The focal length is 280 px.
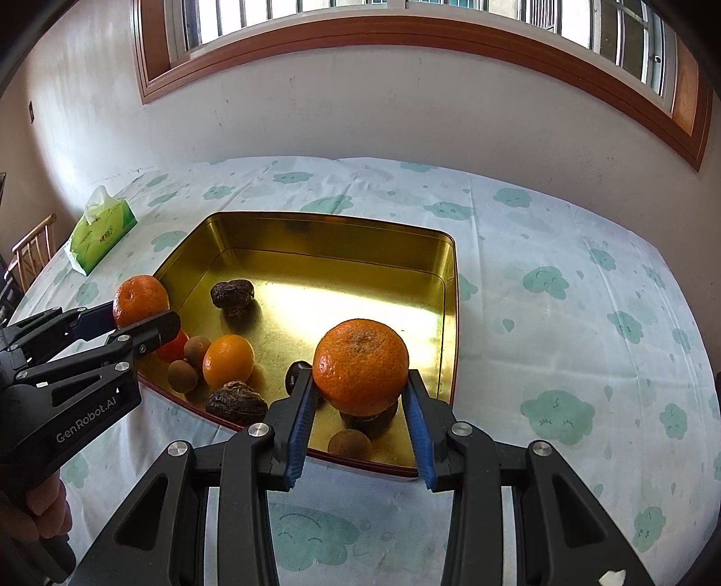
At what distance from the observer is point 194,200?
14.82 inches

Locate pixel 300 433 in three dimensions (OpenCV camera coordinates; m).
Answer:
(-0.019, 0.041, 0.081)

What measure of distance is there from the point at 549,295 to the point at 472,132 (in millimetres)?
383

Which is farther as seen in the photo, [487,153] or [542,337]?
[487,153]

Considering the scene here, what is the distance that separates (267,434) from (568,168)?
64.4cm

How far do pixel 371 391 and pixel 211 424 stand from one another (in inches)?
5.27

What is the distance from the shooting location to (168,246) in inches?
11.70

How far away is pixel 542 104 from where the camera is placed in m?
0.33

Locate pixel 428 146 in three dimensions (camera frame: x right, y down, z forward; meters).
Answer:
(0.140, -0.321, 0.481)

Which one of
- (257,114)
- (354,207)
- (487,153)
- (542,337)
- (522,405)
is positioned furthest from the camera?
(257,114)

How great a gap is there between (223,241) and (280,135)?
43.1cm

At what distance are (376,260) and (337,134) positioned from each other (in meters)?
0.42

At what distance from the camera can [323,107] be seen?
0.47m

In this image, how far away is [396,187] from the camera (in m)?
0.36

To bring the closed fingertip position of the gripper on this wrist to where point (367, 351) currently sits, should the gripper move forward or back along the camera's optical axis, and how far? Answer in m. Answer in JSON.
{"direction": "back", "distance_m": 0.025}

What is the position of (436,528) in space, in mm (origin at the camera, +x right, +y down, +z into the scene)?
(45, 130, 118)

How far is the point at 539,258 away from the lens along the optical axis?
0.26 metres

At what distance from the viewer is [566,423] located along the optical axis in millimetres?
150

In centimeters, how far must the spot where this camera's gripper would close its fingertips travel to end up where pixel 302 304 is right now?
11.7

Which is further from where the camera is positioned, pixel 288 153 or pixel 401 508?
pixel 288 153

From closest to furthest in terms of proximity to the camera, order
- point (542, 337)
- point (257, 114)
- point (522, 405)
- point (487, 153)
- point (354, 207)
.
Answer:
point (522, 405), point (542, 337), point (354, 207), point (487, 153), point (257, 114)

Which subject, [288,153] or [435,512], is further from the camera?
[288,153]

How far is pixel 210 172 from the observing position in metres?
0.45

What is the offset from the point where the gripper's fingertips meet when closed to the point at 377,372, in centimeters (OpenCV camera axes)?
(0.6, -1.2, -2.8)

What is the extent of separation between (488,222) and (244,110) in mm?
607

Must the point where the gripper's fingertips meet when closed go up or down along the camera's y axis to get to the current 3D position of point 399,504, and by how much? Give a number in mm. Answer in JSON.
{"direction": "down", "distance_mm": 79}

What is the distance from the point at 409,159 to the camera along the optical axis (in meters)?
0.51
